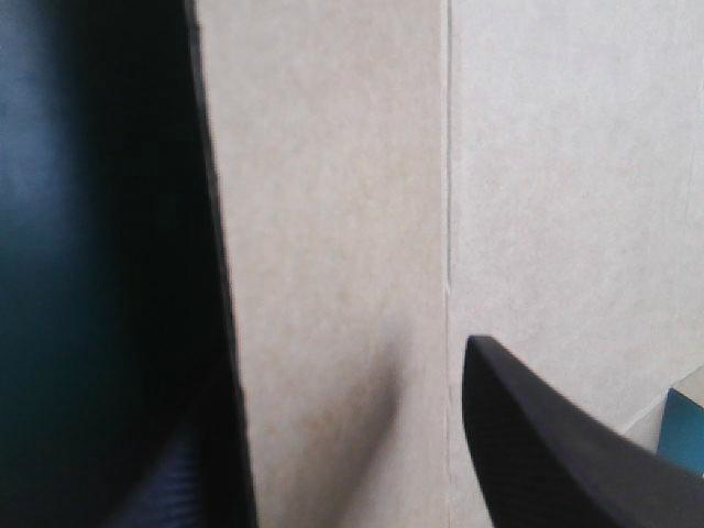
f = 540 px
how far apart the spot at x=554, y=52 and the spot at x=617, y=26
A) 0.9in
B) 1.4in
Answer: B
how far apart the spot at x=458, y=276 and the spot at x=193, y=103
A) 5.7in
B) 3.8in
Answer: B
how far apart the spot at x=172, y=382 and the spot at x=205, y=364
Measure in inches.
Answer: 0.4in
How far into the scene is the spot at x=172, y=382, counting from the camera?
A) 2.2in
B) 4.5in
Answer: B
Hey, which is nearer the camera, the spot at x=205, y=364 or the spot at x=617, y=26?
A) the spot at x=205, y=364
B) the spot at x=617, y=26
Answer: A
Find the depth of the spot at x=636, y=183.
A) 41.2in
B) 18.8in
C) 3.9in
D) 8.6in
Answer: D
